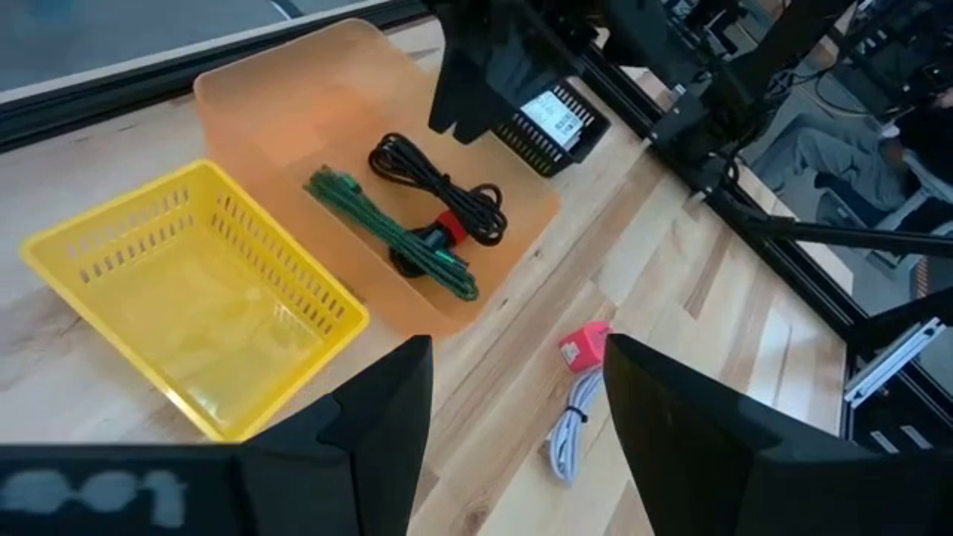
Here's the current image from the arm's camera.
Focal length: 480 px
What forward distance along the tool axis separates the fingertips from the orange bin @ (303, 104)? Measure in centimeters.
Approx. 36.4 cm
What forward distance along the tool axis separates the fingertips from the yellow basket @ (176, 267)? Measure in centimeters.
Approx. 20.6 cm
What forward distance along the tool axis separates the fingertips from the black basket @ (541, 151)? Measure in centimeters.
Approx. 44.5 cm
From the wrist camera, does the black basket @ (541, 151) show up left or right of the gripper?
Right
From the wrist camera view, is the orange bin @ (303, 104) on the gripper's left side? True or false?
True
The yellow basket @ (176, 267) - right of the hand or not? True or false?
False
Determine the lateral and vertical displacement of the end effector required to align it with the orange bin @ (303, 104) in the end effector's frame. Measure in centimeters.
Left by 17.1 cm; up by 5.0 cm
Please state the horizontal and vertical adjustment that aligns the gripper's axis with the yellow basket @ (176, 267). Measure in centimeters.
Left by 21.5 cm; down by 5.1 cm
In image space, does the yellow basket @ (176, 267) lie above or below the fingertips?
Above
